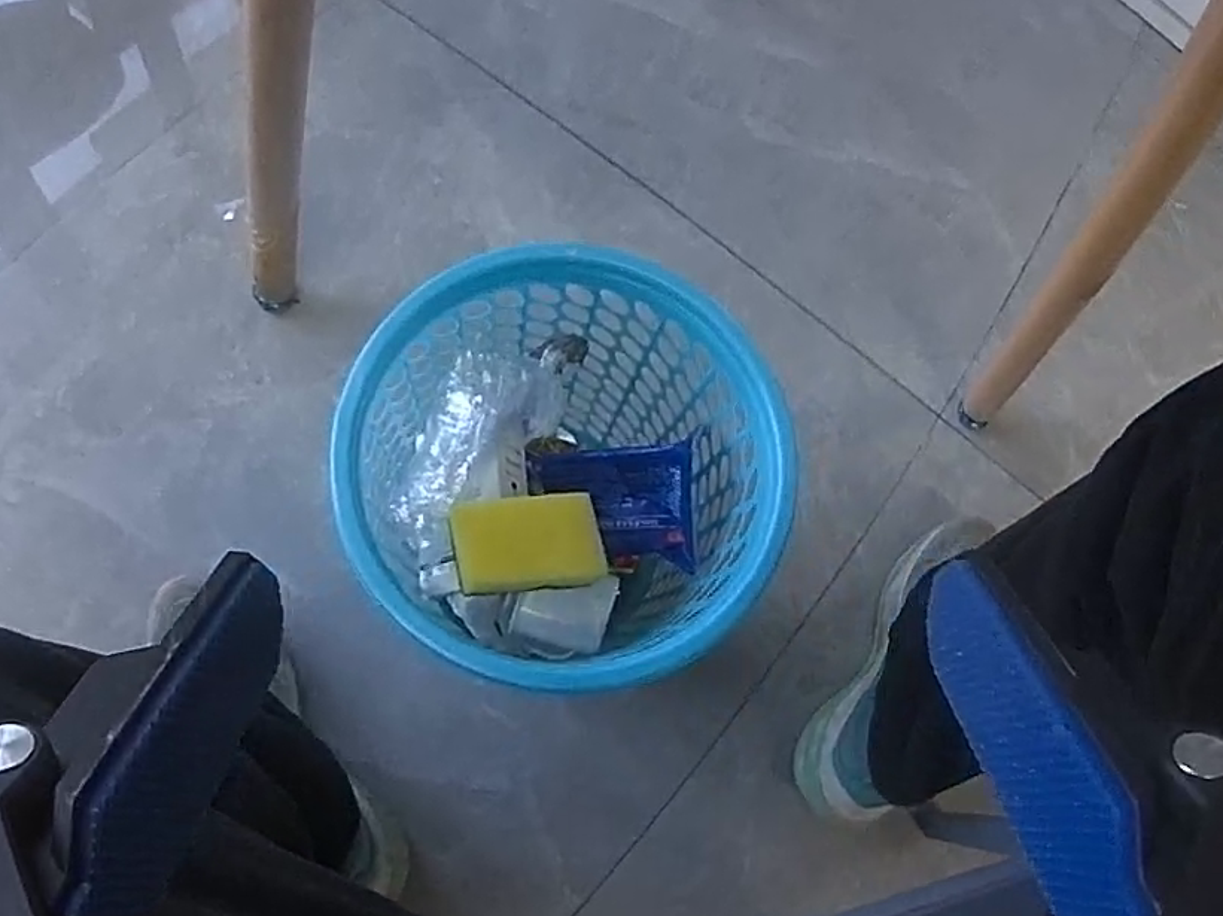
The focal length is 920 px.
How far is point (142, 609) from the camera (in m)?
0.644
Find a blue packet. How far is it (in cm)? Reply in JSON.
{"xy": [635, 487], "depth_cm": 58.2}
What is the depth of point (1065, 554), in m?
0.399
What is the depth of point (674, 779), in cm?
64.7
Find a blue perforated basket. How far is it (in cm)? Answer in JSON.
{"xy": [668, 367], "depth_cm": 60.8}
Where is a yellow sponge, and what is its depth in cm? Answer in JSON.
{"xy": [511, 541], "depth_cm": 52.4}
